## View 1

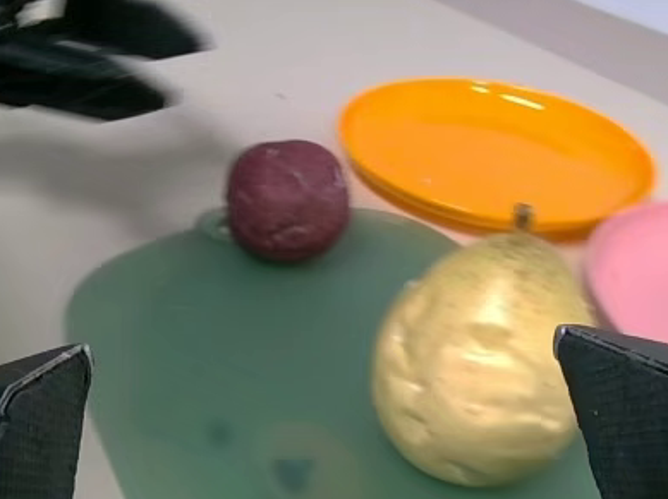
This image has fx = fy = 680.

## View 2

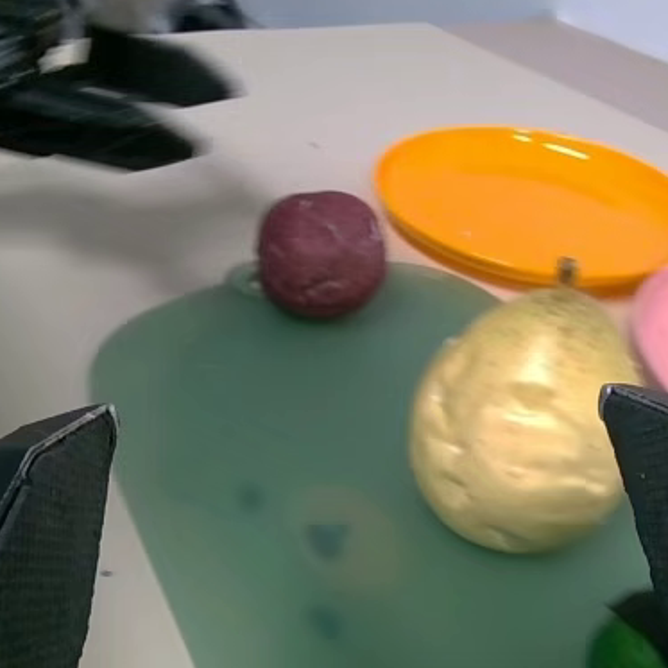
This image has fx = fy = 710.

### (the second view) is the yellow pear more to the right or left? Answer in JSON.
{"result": "right"}

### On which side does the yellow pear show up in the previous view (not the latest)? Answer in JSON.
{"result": "right"}

